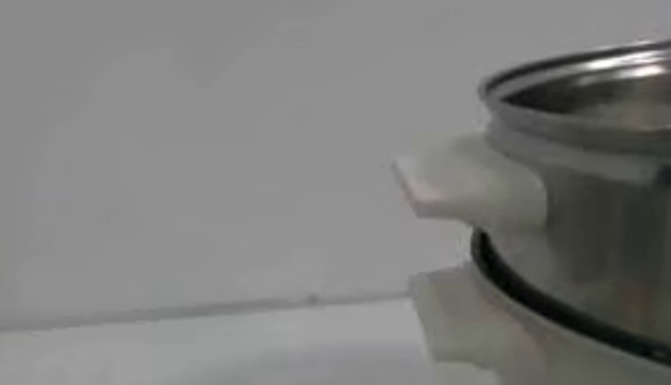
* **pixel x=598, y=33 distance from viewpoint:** 26.8 in
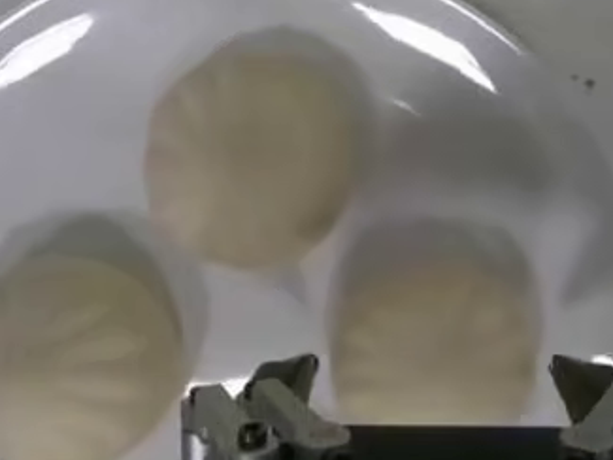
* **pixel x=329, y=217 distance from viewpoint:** 9.8 in
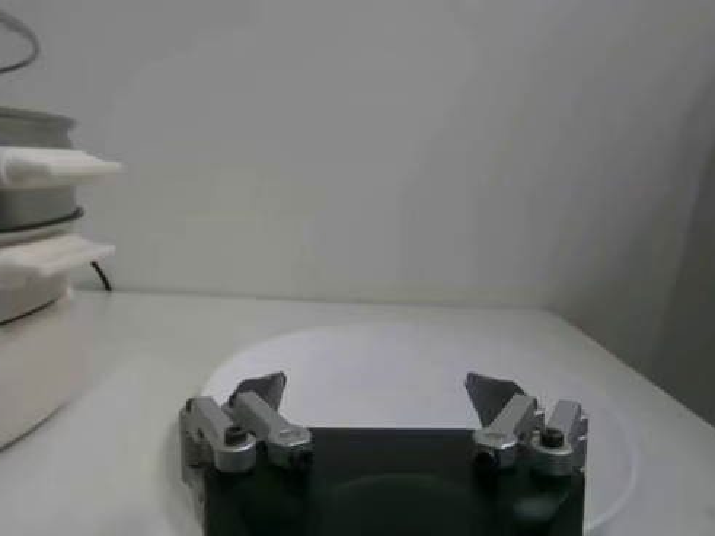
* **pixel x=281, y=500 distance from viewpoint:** 4.9 in
